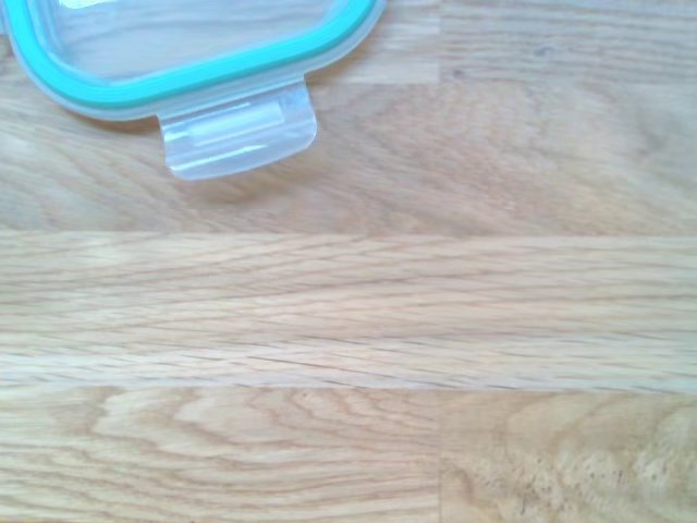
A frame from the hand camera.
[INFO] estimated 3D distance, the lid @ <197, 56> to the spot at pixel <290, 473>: 14 cm
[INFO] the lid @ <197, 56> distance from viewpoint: 22 cm
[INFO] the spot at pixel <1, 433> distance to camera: 21 cm
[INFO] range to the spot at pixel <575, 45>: 22 cm
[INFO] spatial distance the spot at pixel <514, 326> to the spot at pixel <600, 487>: 6 cm
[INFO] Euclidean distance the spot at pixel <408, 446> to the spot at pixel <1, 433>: 13 cm
